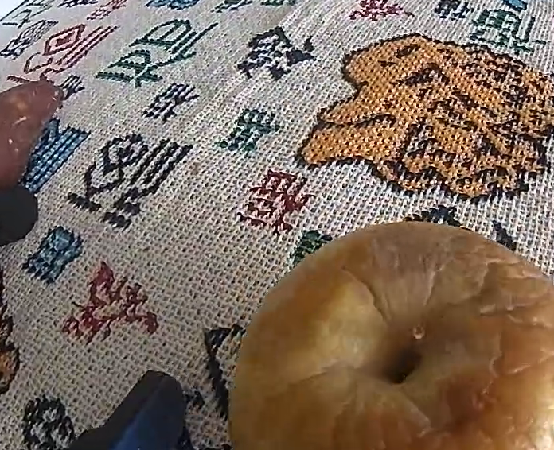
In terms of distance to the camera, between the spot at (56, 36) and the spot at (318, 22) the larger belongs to the spot at (56, 36).
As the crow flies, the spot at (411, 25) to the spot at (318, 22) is 4 centimetres.
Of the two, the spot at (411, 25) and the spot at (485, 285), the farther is the spot at (411, 25).
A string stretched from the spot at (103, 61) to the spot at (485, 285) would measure 22 centimetres.
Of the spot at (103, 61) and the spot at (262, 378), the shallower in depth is the spot at (262, 378).
